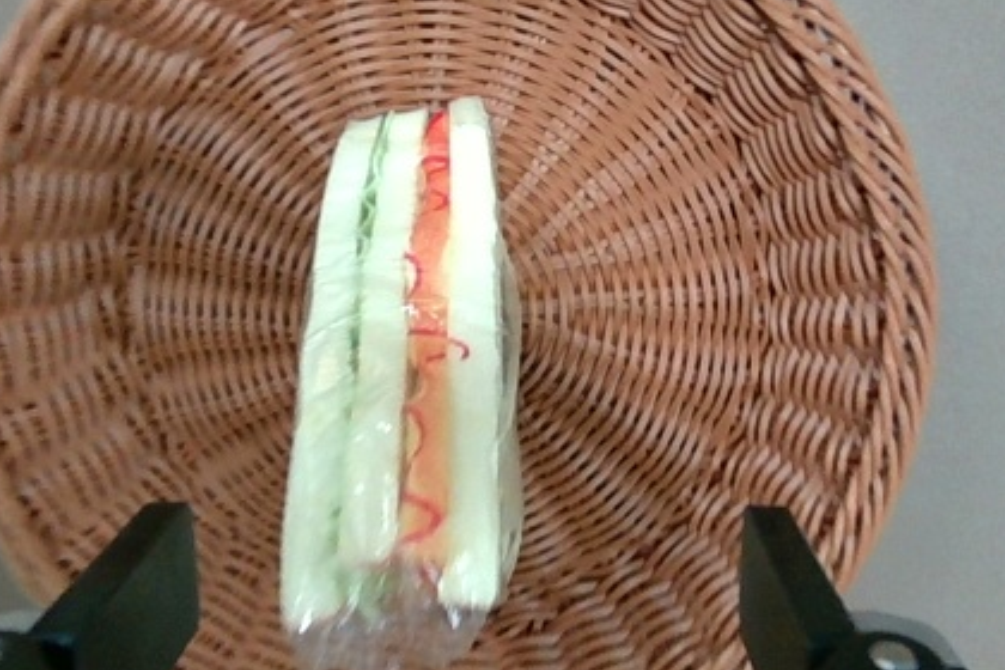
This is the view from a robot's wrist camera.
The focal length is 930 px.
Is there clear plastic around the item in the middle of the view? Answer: Yes, it is wrapped in clear, shiny plastic.
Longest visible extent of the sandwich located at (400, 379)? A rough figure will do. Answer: Roughly 14 cm.
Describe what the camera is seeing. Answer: The camera looks down into a round, brown woven basket holding a sandwich in clear wrapping. The sandwich has white bread layers with a green filling and an orange-red filling between them. Two dark gripper fingers show at the lower left and lower right, and a plain grey surface is visible outside the basket.
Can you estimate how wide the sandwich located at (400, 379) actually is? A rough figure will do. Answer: 5 cm or so.
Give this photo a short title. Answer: Wrapped sandwich in a wicker basket
